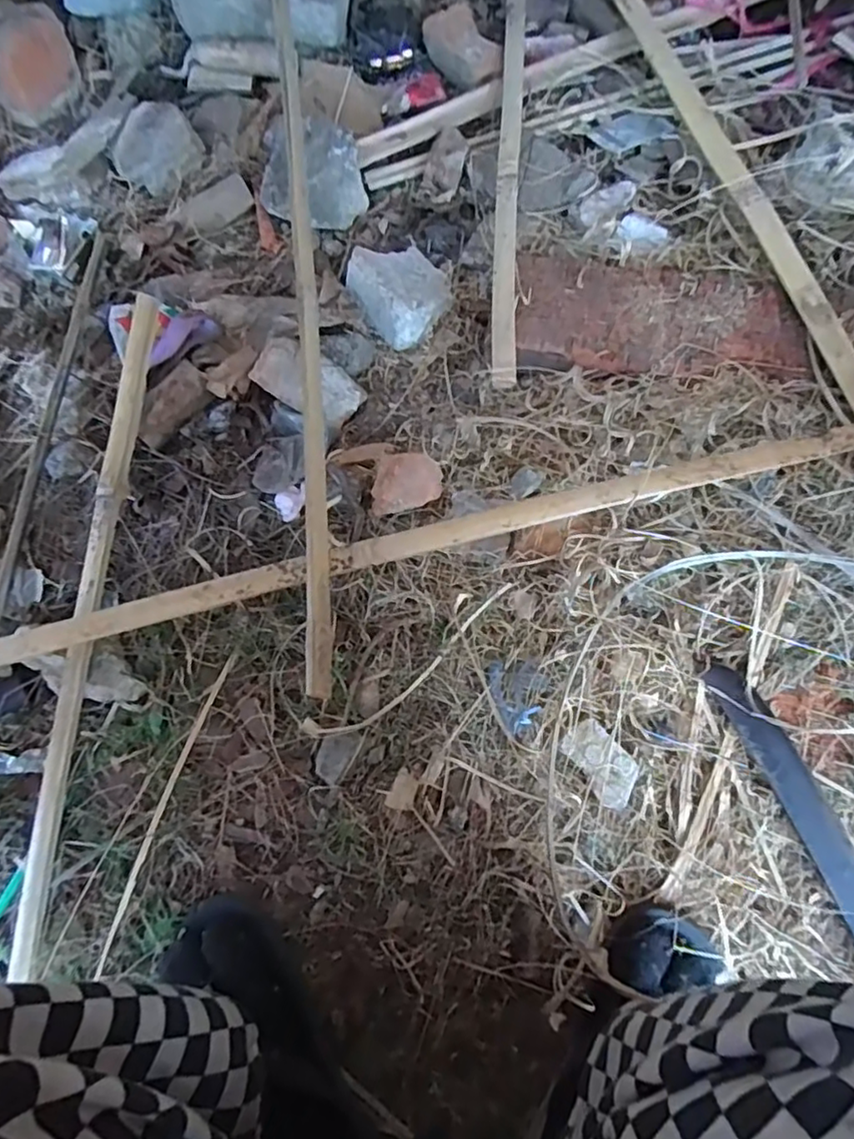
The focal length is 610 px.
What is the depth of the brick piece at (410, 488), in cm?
58.9
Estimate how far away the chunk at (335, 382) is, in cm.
59.7
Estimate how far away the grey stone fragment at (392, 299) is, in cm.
65.8
